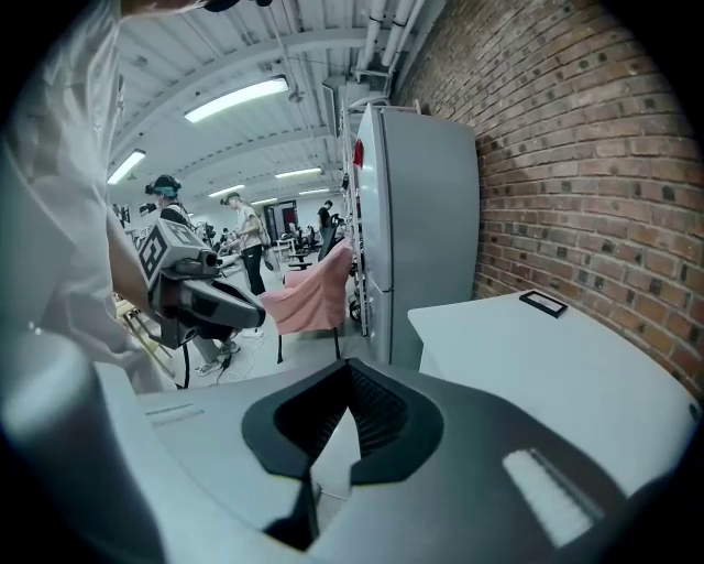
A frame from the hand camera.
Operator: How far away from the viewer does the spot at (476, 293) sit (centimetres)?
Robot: approximately 86.6cm
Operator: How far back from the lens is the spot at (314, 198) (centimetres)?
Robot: approximately 374.7cm
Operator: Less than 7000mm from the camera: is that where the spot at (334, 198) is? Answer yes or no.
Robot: yes
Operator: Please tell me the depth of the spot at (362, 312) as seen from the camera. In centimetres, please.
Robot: approximately 143.8cm
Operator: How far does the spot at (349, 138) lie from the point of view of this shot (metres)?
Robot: approximately 1.068m
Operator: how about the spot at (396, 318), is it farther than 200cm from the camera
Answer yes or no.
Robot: no
